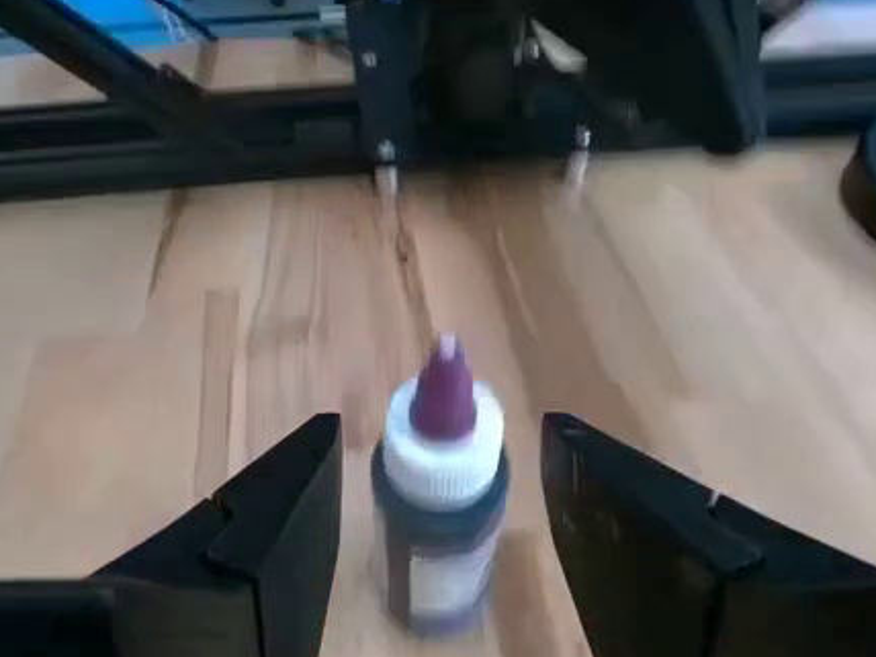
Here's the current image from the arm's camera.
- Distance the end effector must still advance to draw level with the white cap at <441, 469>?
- 3 centimeters.
